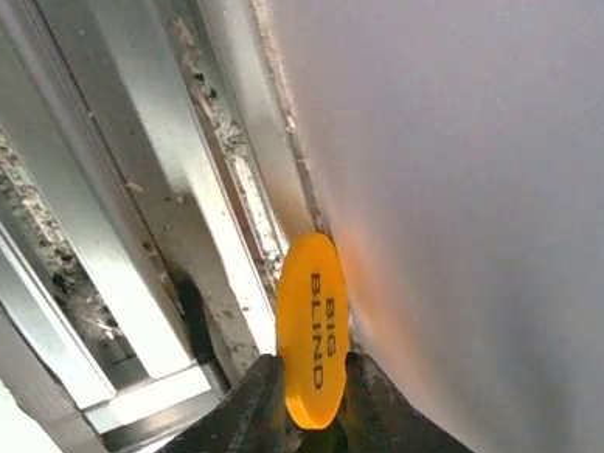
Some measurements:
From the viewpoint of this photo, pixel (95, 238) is 13.2cm away.
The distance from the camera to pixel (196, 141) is 15.9cm.
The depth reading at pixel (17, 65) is 11.3cm.
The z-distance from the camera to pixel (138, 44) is 14.4cm.
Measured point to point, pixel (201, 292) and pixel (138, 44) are 6.3cm apart.
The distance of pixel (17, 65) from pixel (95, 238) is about 3.5cm.
